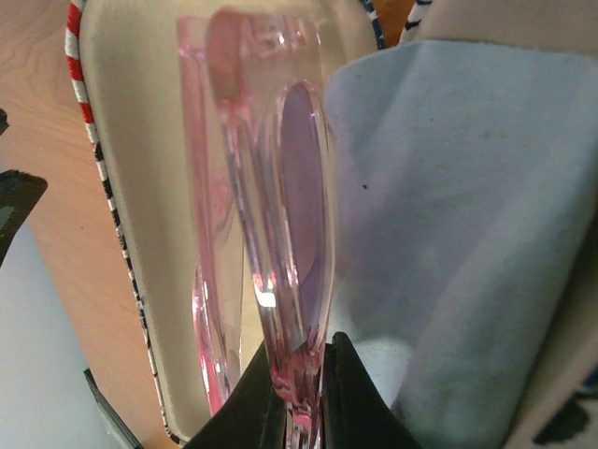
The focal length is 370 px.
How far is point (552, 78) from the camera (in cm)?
6.1
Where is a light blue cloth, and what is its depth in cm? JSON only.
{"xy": [468, 140], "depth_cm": 7.1}
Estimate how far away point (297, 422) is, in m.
0.076
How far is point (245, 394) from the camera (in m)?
0.063
